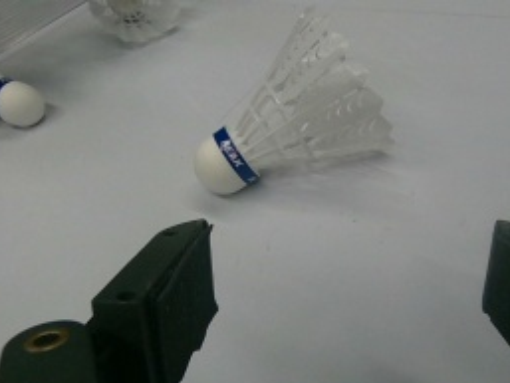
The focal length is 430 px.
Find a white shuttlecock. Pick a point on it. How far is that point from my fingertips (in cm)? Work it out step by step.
Where the fingertips would meet: pixel (348, 263), depth ≈ 11.2 cm
White shuttlecock: pixel (137, 20), depth ≈ 31.5 cm
Forward = object depth - fingertip depth = 31.5 - 11.2 = 20.3 cm
Right of the fingertips ≈ -13.9 cm
Down from the fingertips ≈ -16.6 cm
Total distance = √(forward² + right² + down²) = √(20.3² + (-13.9)² + (-16.6)²) = 29.7 cm
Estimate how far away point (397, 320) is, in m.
0.140
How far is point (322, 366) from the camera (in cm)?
13.5
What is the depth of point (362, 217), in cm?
17.1
